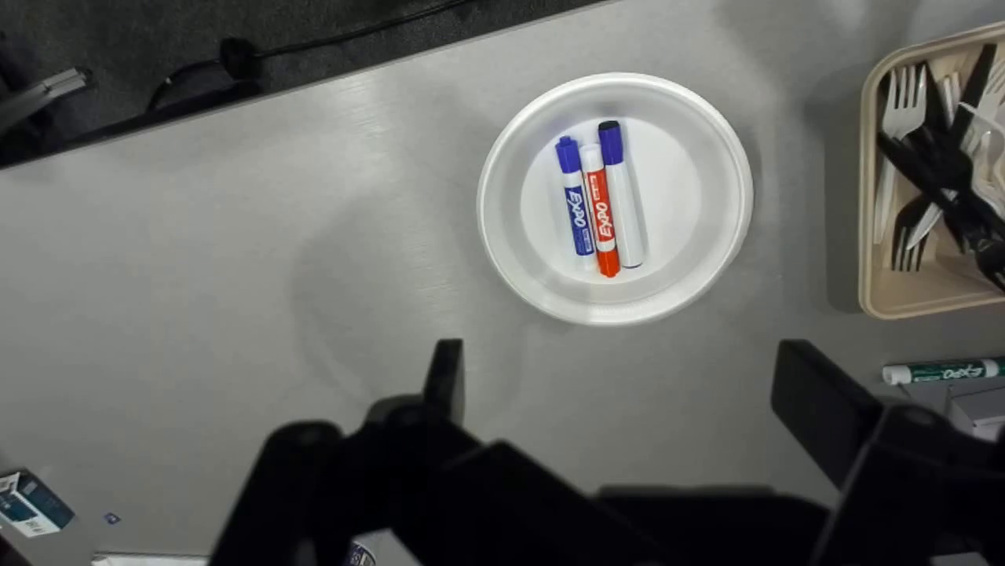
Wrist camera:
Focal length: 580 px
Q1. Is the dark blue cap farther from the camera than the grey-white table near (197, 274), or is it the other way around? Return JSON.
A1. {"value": "grey-white table"}

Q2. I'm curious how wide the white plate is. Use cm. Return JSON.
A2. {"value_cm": 22.4}

